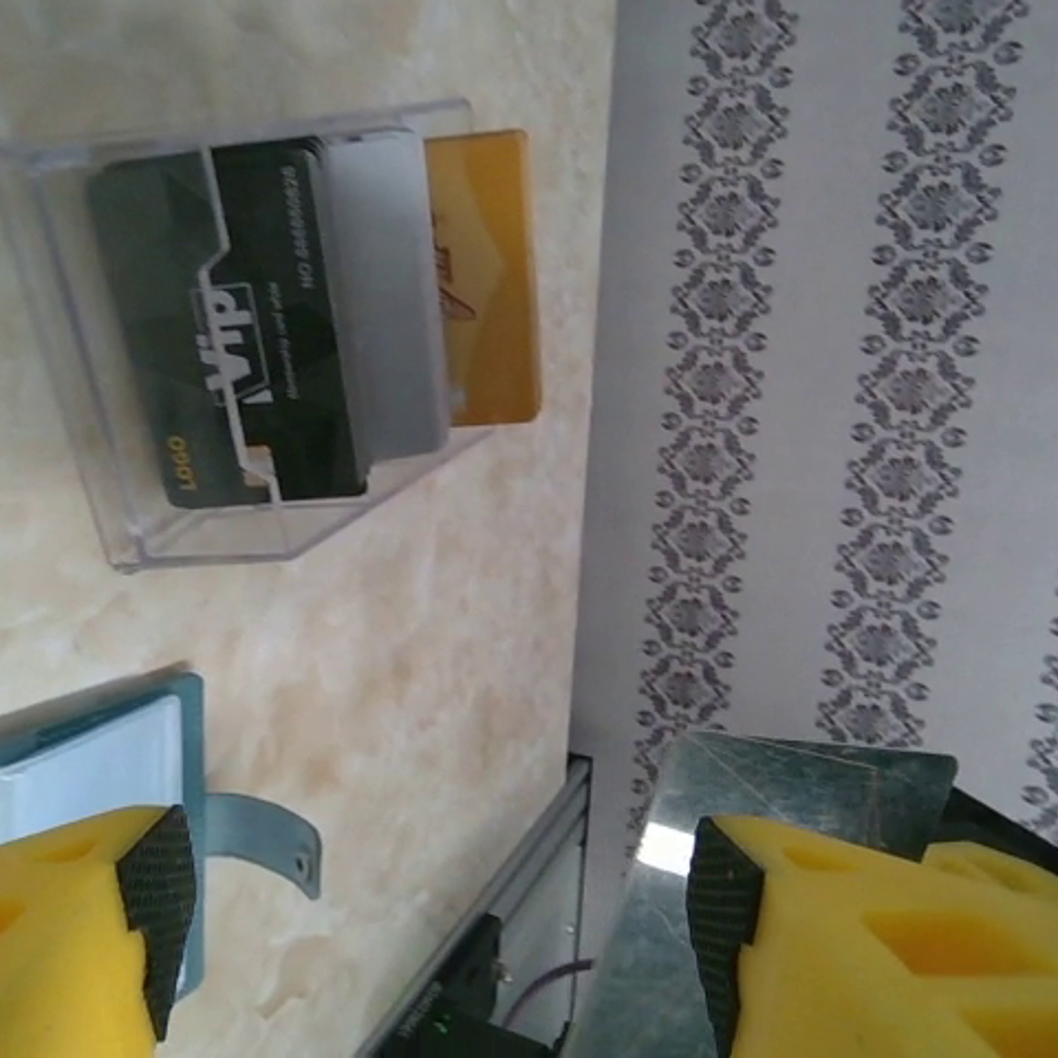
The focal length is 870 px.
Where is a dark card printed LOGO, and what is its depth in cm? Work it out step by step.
Position in the image: (225, 320)
Edges: (220, 284), (240, 401)
Apparent size = √((240 - 220)² + (401 - 284)²) = 119 px
Real size ≈ 2.9 cm
Depth = focal length × real size / apparent size = 870 × 2.9 / 119 = 21.2 cm
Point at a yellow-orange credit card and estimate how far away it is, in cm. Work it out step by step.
Position in the image: (481, 199)
Edges: (476, 135), (494, 421)
Apparent size = √((494 - 476)² + (421 - 135)²) = 287 px
Real size ≈ 8.4 cm
Depth = focal length × real size / apparent size = 870 × 8.4 / 287 = 25.5 cm
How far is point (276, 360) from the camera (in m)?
0.22
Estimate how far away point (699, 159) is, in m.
0.62
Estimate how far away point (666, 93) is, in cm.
62.3
